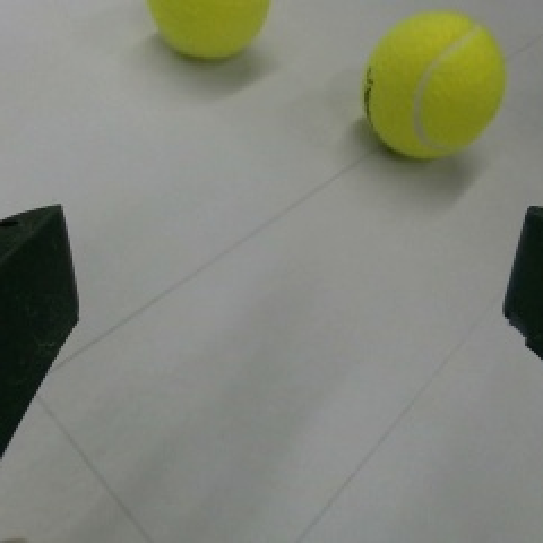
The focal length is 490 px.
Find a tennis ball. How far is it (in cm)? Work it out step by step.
Pixel: (435, 78)
Opposite edges: (363, 84), (503, 84)
Span in pixels = 503 - 363 = 140 px
Actual span ≈ 6.2 cm
Distance = focal length · actual span / span in pixels = 490 · 6.2 / 140 = 21.7 cm
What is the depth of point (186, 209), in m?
0.21
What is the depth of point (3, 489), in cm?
14.0
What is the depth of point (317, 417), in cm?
16.8
